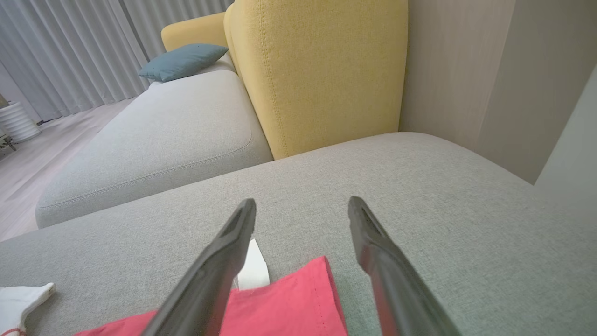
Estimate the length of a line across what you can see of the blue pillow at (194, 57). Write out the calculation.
Real size ≈ 54.3 cm
Endpoints: (145, 77), (222, 46)
Apparent size = sqrt((222 - 145)^2 + (77 - 46)^2) = 83 px
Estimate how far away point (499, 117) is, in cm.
37.2
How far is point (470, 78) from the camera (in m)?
0.36
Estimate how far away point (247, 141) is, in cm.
56.1
